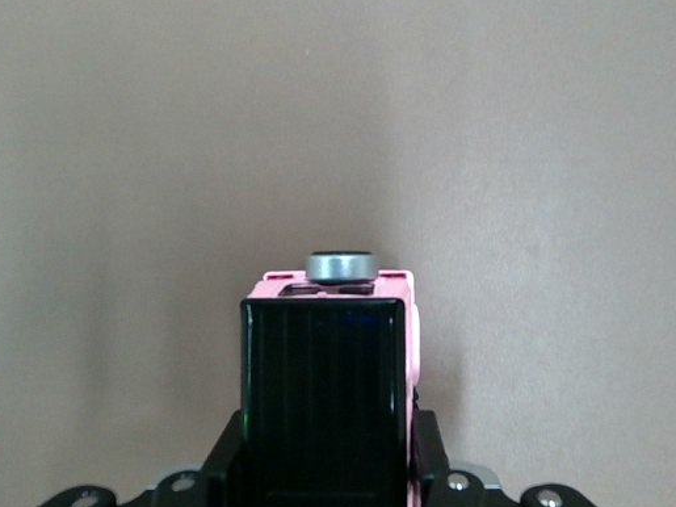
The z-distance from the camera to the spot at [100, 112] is 189 mm.
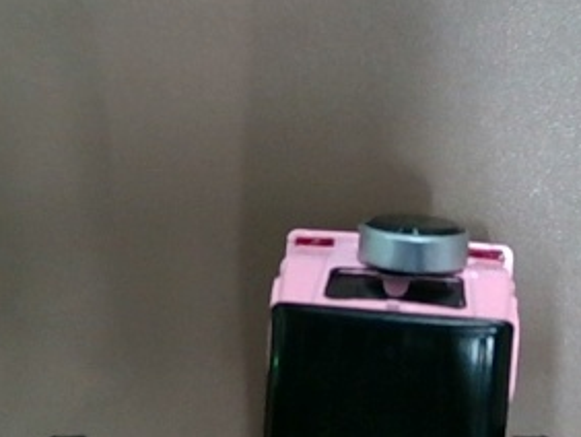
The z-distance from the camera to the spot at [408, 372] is 143 mm.
